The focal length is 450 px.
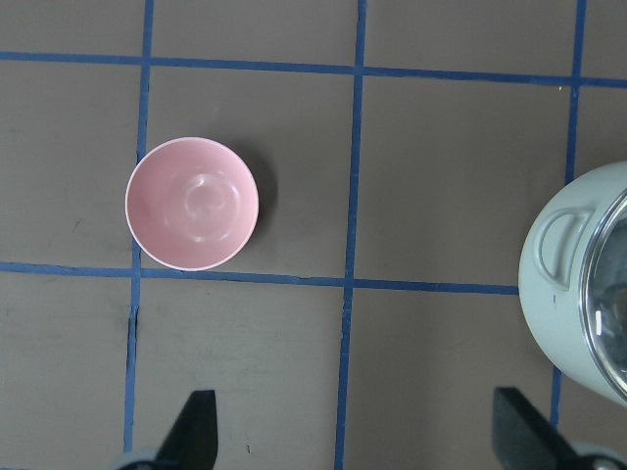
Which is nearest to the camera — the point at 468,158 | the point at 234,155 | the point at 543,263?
the point at 543,263

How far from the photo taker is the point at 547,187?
0.509 meters

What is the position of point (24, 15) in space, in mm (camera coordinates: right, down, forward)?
(-333, -250, 512)

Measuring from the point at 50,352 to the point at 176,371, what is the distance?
0.482 feet

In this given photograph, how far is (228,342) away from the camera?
51.4cm

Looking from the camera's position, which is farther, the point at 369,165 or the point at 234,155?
the point at 369,165

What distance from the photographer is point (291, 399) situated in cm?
51.4

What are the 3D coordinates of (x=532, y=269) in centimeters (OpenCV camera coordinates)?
(22.0, 3.7, 46.5)

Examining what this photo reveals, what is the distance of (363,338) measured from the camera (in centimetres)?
51.3

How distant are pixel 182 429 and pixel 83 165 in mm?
474

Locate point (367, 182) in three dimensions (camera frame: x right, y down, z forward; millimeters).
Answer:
(56, -58, 511)

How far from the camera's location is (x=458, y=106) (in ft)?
1.670

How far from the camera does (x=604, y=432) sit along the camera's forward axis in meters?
0.510

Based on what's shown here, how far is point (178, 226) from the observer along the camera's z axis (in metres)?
0.503

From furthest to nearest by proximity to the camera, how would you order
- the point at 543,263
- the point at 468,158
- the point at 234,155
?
the point at 468,158 → the point at 234,155 → the point at 543,263

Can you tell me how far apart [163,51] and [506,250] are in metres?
0.448

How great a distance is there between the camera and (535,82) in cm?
50.8

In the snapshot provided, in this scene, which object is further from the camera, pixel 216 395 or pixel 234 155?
pixel 216 395

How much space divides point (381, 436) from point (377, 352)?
9.5 centimetres

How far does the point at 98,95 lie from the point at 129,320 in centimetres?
25.8

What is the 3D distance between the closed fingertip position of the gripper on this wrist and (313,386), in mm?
372

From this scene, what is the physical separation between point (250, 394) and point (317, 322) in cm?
11.2

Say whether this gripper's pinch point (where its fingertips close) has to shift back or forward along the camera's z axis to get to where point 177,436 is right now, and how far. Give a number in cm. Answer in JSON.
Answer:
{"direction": "back", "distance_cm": 4.4}

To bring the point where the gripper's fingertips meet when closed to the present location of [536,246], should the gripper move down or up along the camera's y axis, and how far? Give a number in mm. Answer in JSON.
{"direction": "up", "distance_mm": 47}

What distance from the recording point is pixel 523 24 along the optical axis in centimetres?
50.7

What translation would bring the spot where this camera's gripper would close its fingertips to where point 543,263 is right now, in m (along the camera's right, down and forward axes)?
(0.191, -0.032, 0.248)

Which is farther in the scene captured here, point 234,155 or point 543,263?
point 234,155
